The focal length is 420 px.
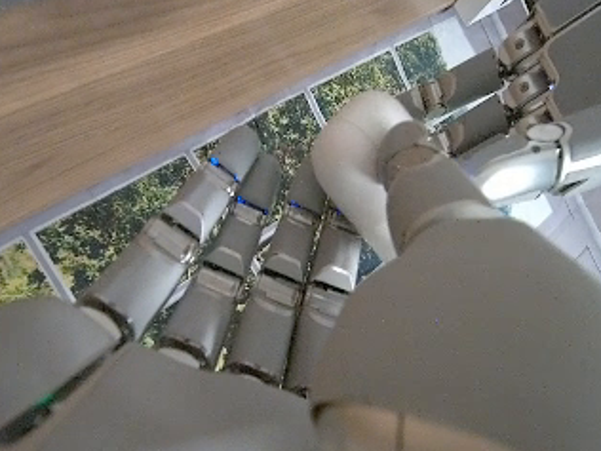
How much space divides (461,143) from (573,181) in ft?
0.311

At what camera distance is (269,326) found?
11.8cm

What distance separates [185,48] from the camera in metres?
0.380

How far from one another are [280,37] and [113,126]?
0.198m

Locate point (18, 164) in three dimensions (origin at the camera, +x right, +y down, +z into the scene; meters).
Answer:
(-0.238, -0.046, 0.353)

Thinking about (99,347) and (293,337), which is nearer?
(99,347)

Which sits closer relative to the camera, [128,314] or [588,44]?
[128,314]

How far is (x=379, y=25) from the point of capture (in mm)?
648

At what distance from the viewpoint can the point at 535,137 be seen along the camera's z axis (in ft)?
0.466

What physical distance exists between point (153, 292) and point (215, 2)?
1.017 ft

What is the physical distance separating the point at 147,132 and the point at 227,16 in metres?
0.143

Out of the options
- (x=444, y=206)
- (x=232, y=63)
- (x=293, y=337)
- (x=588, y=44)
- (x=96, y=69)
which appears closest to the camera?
(x=444, y=206)

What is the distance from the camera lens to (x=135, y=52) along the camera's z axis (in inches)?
13.43

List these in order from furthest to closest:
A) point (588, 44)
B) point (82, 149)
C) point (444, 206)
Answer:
1. point (82, 149)
2. point (588, 44)
3. point (444, 206)

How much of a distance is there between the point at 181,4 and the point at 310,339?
0.294 metres

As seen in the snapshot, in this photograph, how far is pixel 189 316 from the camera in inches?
4.36

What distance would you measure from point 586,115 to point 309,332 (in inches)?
4.30

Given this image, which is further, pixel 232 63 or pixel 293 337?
pixel 232 63

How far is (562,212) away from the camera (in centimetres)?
85.3

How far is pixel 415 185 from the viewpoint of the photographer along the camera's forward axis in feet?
0.311

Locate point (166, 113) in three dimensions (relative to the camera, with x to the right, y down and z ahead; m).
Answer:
(-0.139, -0.104, 0.446)

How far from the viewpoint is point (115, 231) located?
468 millimetres

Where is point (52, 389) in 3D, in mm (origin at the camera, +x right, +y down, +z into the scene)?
(-38, 23, 61)
